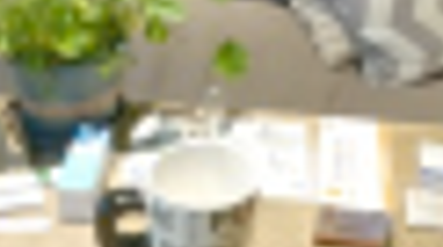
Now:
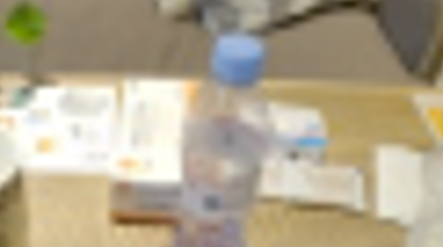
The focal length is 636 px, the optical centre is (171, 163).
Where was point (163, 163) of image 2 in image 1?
[364, 192]
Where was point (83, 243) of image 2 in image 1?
out of view
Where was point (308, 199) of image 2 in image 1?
out of view
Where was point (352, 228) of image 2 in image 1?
out of view
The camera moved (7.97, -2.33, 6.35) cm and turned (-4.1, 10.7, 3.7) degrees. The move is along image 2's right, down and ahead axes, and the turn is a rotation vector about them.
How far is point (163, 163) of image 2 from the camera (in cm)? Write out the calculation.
In image 1: (364, 192)
Lens distortion: too large to triangulate
Estimated depth: about 56.4 cm
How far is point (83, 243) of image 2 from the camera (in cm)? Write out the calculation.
In image 1: out of view, so can't triangulate
Estimated depth: about 55.5 cm
